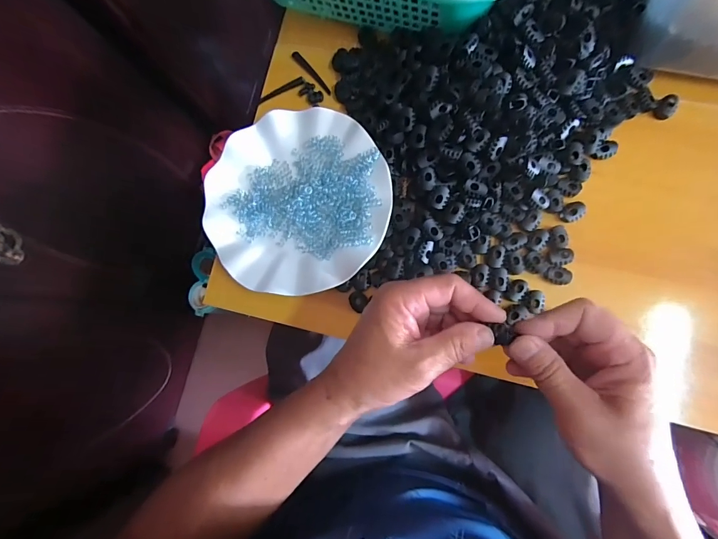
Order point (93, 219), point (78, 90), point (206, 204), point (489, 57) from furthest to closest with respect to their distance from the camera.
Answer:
point (93, 219), point (78, 90), point (206, 204), point (489, 57)

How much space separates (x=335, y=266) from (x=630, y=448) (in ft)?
0.840

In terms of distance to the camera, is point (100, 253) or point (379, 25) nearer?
point (379, 25)

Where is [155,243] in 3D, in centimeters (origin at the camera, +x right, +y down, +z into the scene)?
(-38.4, -4.9, 70.1)

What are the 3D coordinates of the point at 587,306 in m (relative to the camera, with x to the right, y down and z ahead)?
(0.148, 0.024, 0.241)

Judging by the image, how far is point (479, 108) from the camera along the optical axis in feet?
1.059

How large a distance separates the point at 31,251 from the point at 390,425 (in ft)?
1.727

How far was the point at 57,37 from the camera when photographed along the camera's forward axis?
0.420 m

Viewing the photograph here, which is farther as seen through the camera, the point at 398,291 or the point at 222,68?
the point at 222,68

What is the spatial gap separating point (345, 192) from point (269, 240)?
92mm

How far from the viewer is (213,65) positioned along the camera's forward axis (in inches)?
24.33

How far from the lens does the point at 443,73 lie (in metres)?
0.337

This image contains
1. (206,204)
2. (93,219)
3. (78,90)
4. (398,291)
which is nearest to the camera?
(398,291)

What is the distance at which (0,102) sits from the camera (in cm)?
39.4

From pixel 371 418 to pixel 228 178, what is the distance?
0.999ft

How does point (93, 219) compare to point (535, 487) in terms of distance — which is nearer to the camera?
point (535, 487)

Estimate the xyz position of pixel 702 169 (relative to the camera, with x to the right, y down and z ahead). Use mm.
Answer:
(323, -94, 350)

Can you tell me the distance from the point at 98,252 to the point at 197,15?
15.76 inches

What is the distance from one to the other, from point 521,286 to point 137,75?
573 mm

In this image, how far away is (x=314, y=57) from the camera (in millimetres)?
403

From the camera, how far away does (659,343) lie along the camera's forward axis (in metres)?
0.377

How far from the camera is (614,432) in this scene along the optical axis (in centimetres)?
22.0

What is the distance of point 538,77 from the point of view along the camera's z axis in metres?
0.333
